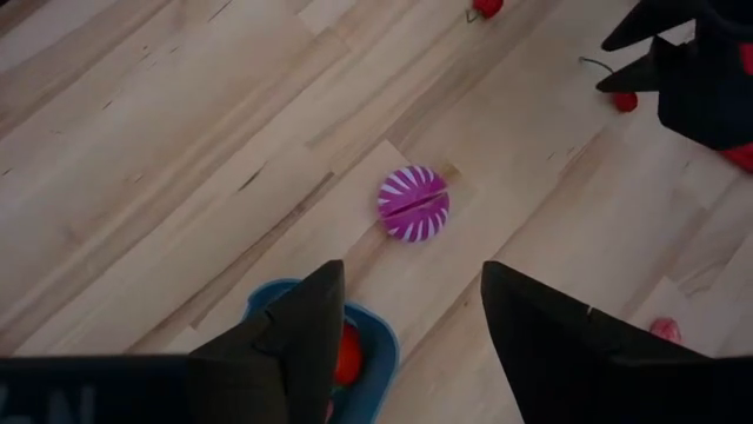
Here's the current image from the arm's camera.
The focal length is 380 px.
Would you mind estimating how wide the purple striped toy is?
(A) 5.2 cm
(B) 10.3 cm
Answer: (A)
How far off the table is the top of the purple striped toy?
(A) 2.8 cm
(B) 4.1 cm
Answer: (B)
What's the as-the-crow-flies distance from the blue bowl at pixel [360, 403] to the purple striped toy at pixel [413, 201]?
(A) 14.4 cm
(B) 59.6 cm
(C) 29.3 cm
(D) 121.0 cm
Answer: (A)
